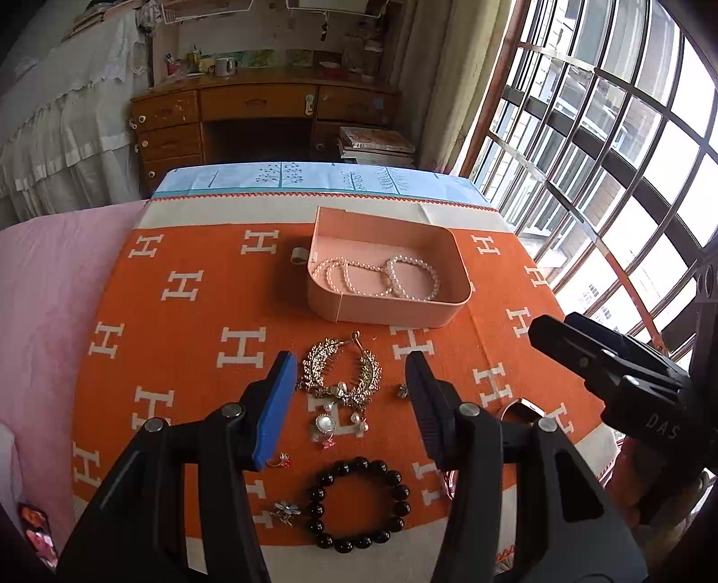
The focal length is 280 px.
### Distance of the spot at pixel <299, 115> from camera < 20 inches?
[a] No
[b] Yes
[a] No

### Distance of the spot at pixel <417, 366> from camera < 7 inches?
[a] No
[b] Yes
[b] Yes

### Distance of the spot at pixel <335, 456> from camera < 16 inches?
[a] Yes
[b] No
[a] Yes

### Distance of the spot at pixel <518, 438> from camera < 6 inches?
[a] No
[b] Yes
[b] Yes

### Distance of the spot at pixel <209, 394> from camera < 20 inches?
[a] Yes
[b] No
[a] Yes

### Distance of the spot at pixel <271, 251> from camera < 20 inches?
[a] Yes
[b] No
[a] Yes

